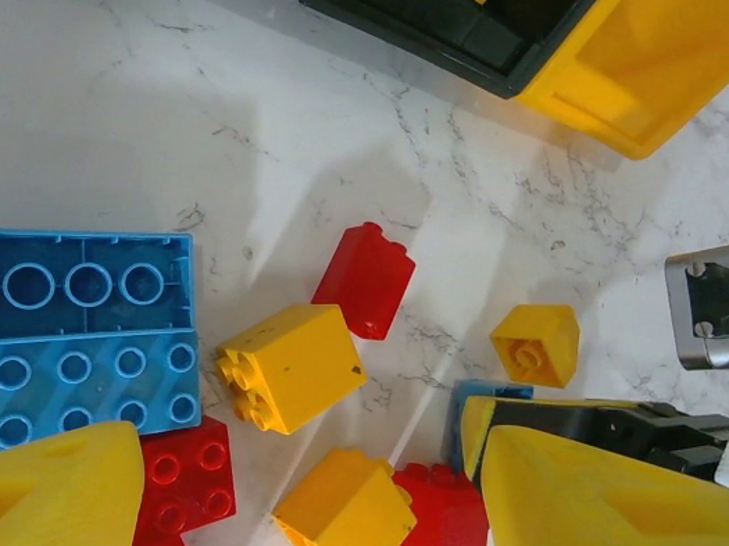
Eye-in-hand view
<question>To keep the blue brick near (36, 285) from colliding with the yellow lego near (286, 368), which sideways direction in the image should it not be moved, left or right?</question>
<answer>right</answer>
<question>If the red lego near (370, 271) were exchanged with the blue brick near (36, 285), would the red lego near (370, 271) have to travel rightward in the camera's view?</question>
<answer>no</answer>
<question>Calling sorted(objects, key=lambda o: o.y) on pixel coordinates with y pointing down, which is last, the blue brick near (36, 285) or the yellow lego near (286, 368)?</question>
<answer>the yellow lego</answer>
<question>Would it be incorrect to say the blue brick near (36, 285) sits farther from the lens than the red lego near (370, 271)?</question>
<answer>yes</answer>
